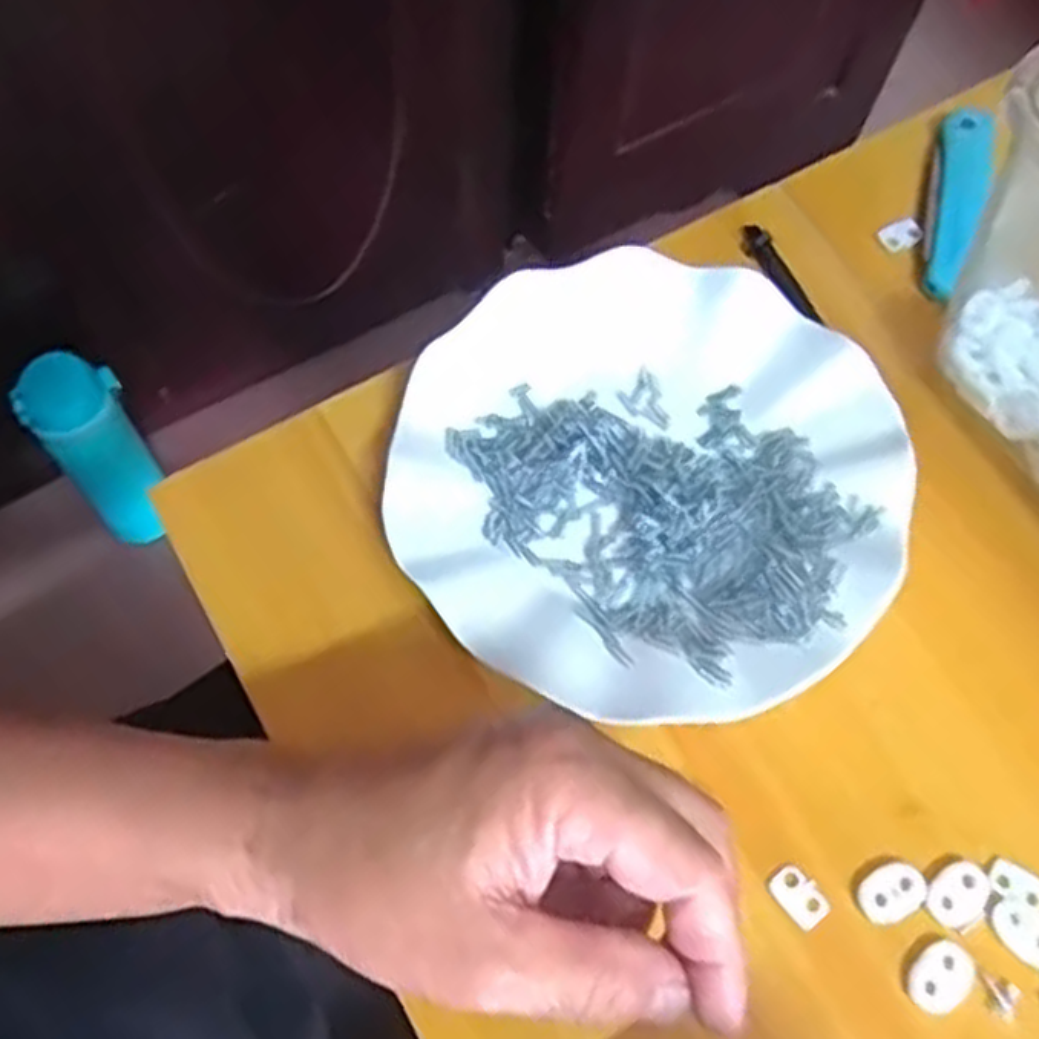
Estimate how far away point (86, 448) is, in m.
0.816
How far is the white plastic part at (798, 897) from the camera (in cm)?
35.6
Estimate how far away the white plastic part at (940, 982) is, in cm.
34.6
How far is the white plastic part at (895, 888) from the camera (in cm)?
35.7
